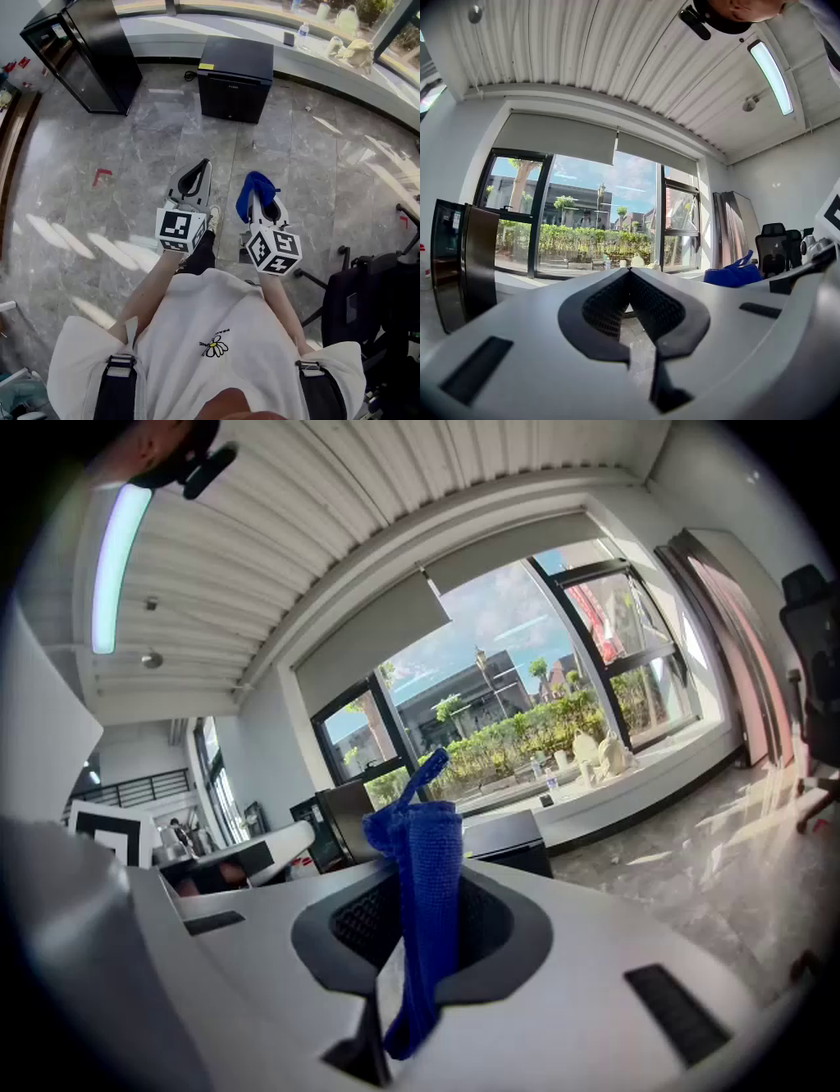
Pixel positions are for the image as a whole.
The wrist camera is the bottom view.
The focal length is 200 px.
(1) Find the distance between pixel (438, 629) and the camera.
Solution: Maybe 1.56 meters.
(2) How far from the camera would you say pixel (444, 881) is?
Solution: Looks like 0.08 meters.
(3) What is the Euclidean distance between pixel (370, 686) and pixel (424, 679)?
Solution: About 0.50 meters apart.
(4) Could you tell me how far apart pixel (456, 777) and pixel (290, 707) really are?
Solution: Best guess: 1.85 meters.
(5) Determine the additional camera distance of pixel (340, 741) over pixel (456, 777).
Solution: Approximately 0.28 meters.
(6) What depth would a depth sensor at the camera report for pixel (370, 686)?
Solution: 1.74 meters, roughly.
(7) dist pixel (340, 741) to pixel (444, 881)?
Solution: That's roughly 2.20 meters.
